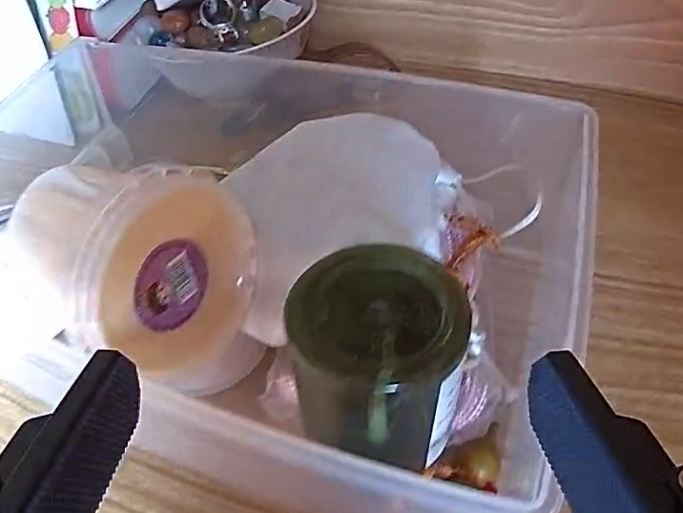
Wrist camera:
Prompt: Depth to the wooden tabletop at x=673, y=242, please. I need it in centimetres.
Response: The camera sees the wooden tabletop at x=673, y=242 at a depth of 25.2 cm.

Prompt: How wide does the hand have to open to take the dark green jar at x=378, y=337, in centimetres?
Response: The real-world width of the dark green jar at x=378, y=337 is close to 3.7 cm.

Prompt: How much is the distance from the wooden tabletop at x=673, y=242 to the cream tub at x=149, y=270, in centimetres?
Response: Measured in 3D, the distance from the wooden tabletop at x=673, y=242 to the cream tub at x=149, y=270 is 23.6 cm.

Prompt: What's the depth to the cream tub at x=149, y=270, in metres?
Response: The estimated depth of the cream tub at x=149, y=270 from the camera is 0.162 m.

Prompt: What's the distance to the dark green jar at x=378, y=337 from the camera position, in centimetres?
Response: The dark green jar at x=378, y=337 appears at a camera distance of 12.0 cm.

